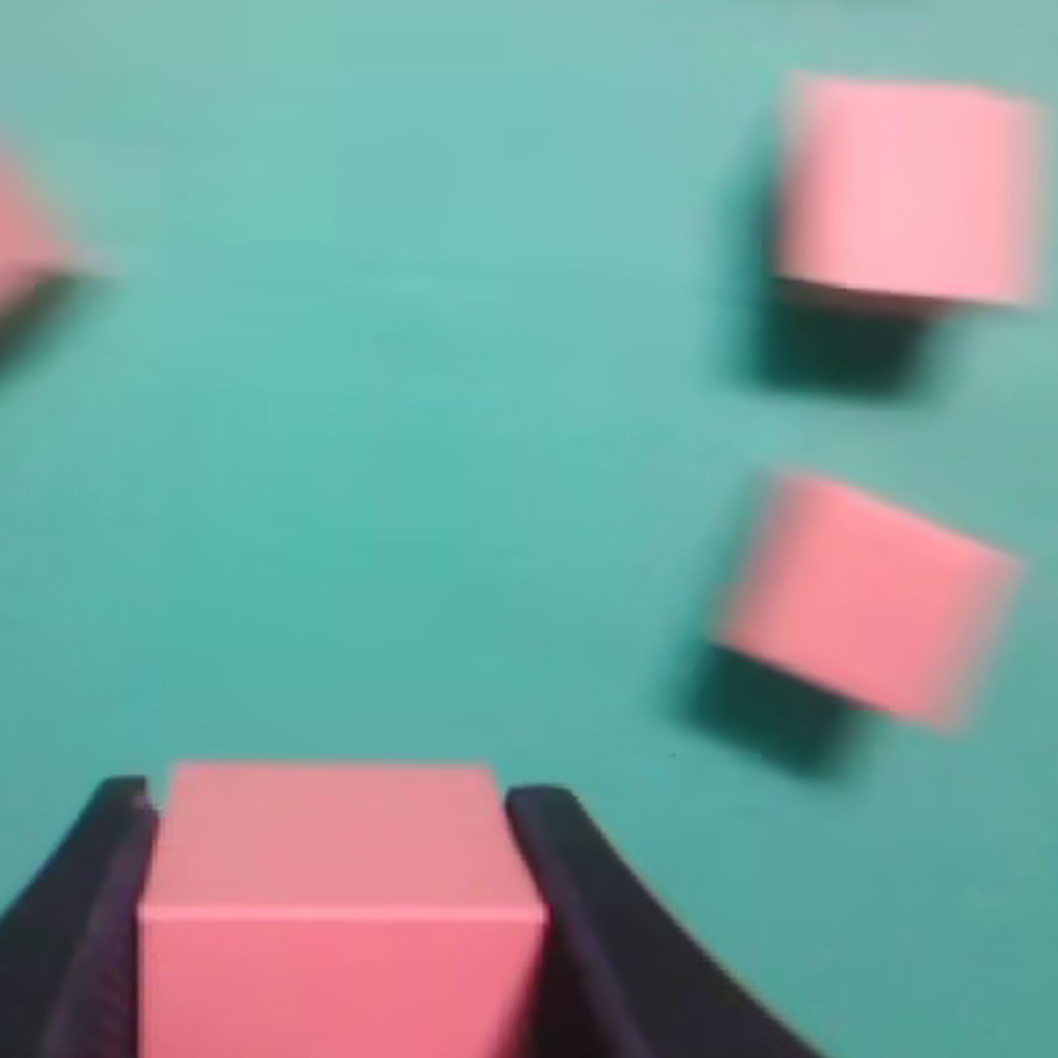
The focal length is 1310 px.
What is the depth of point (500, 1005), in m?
0.100
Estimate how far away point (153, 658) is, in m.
0.250
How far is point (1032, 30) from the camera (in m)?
0.225
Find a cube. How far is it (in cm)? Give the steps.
Location: (343, 920)
Endpoints: (140, 972), (535, 972)
Apparent size = 535 - 140 = 395 px
True size ≈ 3.0 cm
Depth = focal length * true size / apparent size = 1310 * 3.0 / 395 = 9.9 cm
